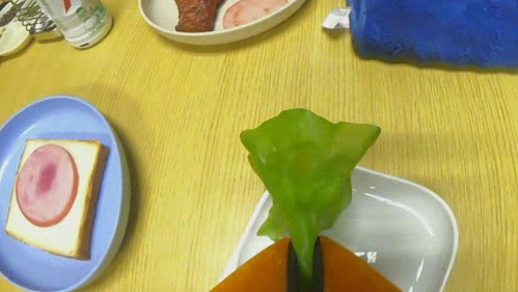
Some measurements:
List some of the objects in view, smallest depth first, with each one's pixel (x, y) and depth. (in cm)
- white bread slice: [71, 237], 20.1 cm
- pink ham slice: [48, 181], 22.5 cm

